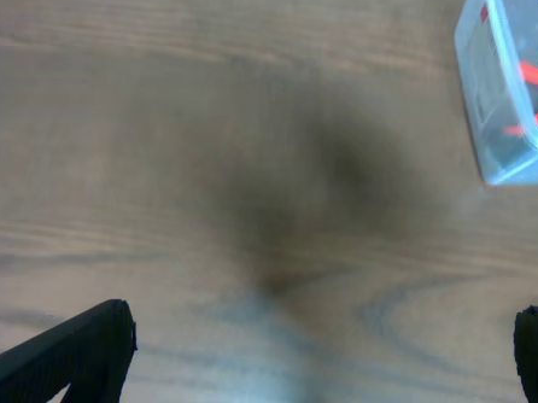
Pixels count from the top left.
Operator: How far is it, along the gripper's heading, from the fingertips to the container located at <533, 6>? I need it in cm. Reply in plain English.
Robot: For the fingertips to be even with the container located at <533, 6>, the arm must advance 36.6 cm.
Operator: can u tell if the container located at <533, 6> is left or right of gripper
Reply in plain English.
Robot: The container located at <533, 6> is positioned to the gripper's right.
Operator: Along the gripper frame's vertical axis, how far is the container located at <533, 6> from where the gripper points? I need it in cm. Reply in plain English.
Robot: The up/down offset of the container located at <533, 6> from the tool axis, in the gripper's frame, is 6.2 cm up.
